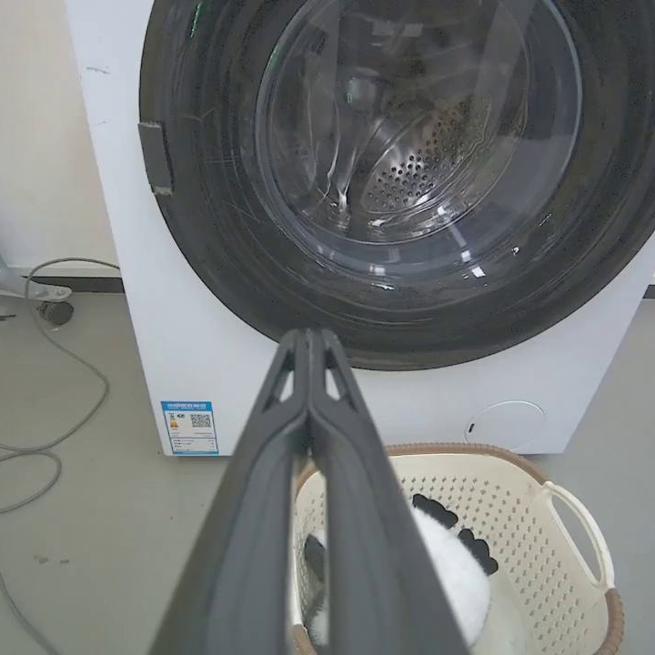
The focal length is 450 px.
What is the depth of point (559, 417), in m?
0.639
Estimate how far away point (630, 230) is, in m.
0.433
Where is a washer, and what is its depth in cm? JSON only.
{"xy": [401, 166], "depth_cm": 48.9}
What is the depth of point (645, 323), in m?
1.042
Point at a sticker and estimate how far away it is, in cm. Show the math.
Position in the image: (187, 415)
Edge pixels: (166, 428), (215, 428)
Span in the image = 215 - 166 = 49 px
Physical span ≈ 6.9 cm
Depth = focal length * physical span / span in the image = 450 * 6.9 / 49 = 63.4 cm
